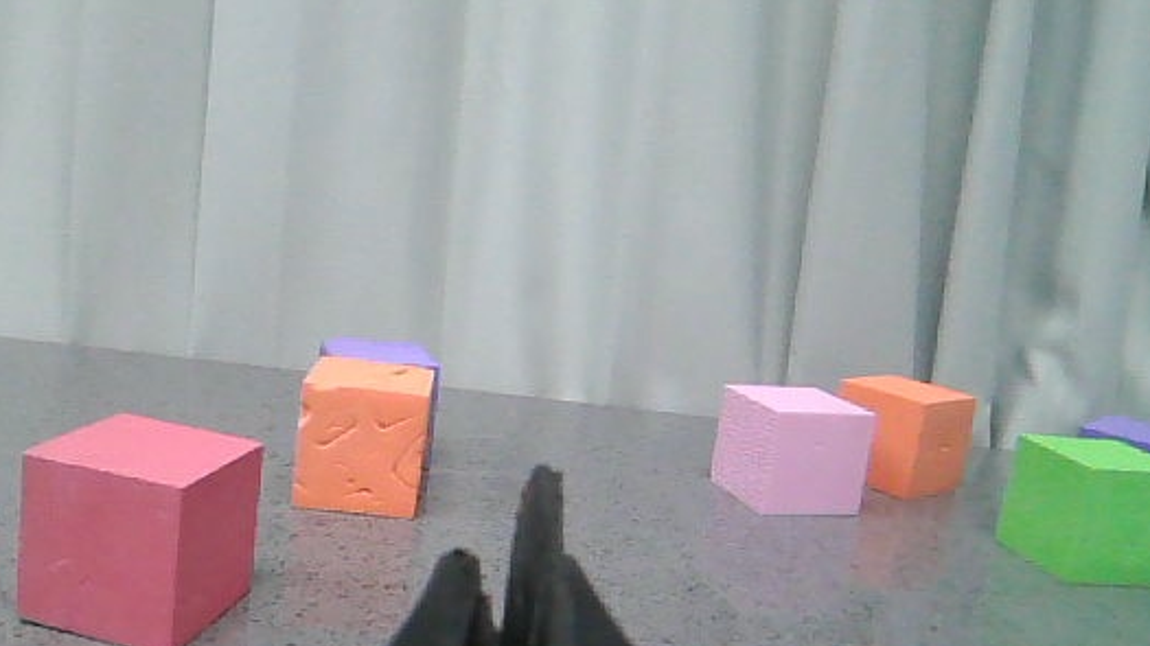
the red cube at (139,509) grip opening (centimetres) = 8
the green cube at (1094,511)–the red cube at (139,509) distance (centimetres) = 44
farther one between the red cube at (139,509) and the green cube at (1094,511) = green cube
